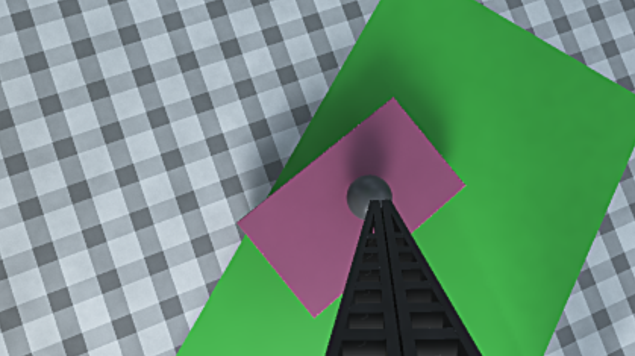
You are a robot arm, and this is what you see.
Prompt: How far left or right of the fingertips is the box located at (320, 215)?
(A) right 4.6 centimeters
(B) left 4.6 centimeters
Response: (B)

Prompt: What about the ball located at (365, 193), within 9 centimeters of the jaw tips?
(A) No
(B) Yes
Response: (A)

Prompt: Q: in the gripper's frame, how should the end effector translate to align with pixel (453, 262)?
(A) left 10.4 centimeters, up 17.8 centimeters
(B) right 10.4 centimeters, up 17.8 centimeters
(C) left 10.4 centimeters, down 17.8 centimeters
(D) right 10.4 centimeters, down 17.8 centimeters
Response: (D)

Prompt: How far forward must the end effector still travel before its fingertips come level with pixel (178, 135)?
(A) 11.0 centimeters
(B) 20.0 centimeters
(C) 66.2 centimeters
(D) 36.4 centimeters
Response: (B)

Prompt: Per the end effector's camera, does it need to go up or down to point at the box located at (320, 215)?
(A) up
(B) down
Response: (B)

